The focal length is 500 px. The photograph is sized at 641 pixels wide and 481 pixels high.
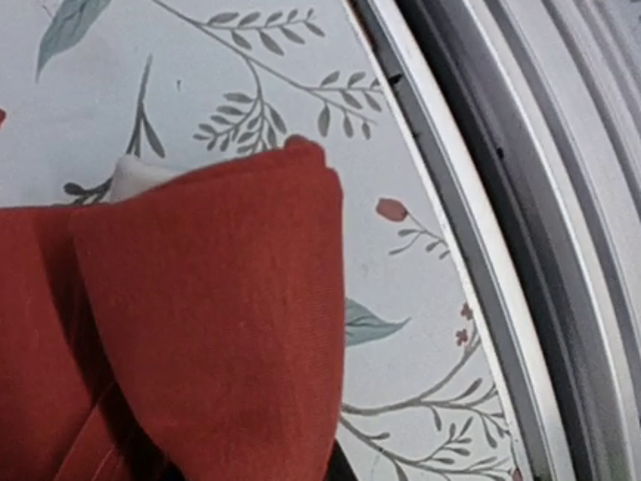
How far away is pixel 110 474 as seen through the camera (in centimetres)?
8.6

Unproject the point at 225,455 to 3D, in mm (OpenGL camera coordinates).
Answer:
(-13, -32, -69)

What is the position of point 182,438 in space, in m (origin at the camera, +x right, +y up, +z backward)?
(-0.020, -0.031, -0.071)

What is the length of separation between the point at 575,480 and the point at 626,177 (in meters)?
0.110

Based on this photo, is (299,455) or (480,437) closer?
(299,455)

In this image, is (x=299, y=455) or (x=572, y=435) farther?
(x=572, y=435)

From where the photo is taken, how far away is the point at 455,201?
0.160 metres

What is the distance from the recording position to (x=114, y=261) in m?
0.073

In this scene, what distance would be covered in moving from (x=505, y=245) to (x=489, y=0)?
8.2 cm

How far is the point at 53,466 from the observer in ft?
0.275

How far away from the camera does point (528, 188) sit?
15.7 centimetres

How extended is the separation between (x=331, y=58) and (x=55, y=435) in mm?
113

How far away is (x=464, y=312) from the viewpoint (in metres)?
0.130

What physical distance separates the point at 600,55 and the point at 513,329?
0.353 ft

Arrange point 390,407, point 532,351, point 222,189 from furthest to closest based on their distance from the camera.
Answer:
point 532,351, point 390,407, point 222,189

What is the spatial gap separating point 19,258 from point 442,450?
0.365ft

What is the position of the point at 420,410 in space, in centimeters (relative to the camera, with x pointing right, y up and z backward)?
(2.6, -4.3, -12.2)

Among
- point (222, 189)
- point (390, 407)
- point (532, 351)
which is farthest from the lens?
point (532, 351)

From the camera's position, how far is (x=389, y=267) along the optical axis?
0.125m

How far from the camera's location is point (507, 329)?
0.513ft

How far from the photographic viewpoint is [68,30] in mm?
108

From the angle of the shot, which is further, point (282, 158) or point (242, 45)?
point (242, 45)

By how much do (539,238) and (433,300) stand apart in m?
0.056
